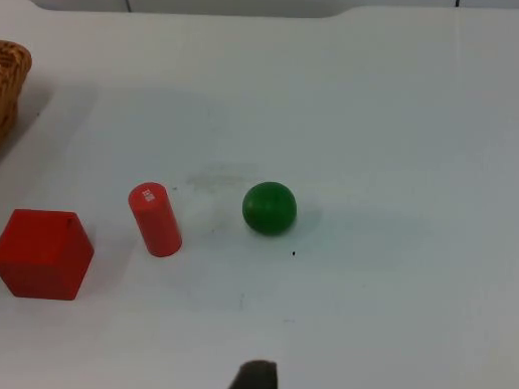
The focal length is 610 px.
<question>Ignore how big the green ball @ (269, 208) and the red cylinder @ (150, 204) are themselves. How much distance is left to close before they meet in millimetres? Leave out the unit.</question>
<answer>52</answer>
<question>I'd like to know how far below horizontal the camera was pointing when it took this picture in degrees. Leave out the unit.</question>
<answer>46</answer>
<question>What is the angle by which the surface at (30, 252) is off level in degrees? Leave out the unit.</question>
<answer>7</answer>
